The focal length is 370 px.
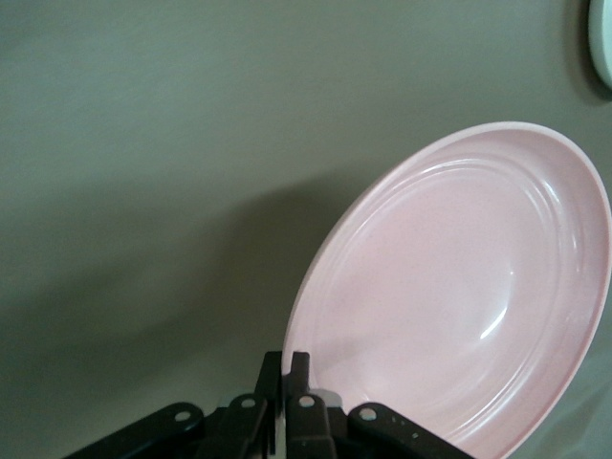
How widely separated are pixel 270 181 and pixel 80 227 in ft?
0.423

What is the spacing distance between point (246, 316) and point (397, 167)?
0.189 metres

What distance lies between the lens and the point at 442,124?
13.90 inches

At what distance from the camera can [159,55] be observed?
0.755ft

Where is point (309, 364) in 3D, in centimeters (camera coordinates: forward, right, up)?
(15.3, 0.0, -5.4)

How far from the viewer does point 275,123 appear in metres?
0.275

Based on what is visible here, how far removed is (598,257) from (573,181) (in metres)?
0.050

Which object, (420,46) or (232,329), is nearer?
(232,329)

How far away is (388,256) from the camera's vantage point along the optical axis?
0.167 meters

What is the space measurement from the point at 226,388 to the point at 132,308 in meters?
0.102

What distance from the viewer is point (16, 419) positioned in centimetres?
23.1

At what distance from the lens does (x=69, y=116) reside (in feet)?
0.703

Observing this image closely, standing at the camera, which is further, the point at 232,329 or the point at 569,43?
the point at 569,43

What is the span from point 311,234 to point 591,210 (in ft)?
0.612

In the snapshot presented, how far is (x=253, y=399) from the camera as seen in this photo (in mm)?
119

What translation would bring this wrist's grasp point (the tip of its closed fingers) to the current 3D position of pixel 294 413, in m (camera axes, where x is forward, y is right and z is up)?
(-0.053, 0.006, 0.008)

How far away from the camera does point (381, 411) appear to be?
0.109 m

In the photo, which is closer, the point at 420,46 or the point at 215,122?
the point at 215,122

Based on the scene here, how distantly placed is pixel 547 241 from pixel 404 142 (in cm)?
16.5

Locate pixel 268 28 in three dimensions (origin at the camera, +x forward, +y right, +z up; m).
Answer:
(0.259, -0.029, 0.144)

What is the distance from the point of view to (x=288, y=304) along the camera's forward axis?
0.309 metres

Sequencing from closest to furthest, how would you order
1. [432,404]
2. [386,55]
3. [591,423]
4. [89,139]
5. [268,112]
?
[432,404] < [89,139] < [268,112] < [386,55] < [591,423]

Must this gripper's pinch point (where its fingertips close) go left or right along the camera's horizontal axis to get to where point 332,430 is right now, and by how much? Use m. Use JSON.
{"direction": "right", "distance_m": 0.017}

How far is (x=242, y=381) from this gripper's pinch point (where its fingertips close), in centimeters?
15.6

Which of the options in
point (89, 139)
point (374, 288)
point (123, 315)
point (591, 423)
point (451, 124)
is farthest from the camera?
point (591, 423)

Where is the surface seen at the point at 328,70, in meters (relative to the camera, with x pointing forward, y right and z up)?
(0.286, 0.015, 0.127)

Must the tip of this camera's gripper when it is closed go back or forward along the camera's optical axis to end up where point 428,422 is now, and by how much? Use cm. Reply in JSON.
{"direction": "forward", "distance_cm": 3.2}
